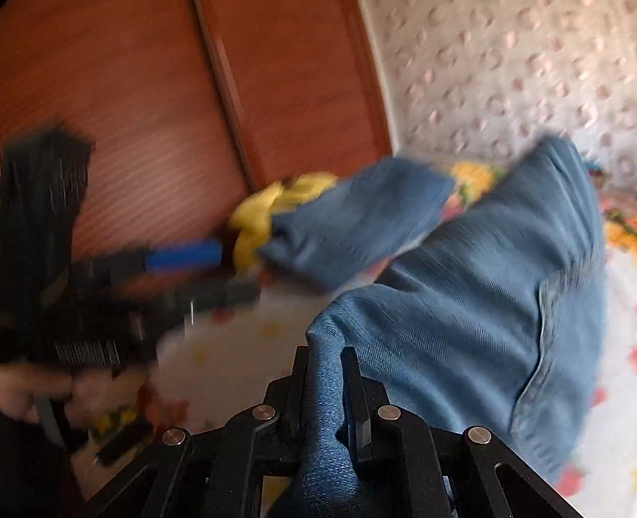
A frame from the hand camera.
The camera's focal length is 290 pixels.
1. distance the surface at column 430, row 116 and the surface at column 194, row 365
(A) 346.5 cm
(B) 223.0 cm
B
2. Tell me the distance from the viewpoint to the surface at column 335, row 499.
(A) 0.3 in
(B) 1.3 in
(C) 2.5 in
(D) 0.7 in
C
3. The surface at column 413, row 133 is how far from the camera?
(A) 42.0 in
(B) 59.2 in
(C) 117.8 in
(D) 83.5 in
D
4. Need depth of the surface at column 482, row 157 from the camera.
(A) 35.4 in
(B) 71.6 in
B
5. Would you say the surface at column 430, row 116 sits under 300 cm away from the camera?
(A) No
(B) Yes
B
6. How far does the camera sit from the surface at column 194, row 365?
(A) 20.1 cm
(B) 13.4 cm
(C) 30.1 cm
C
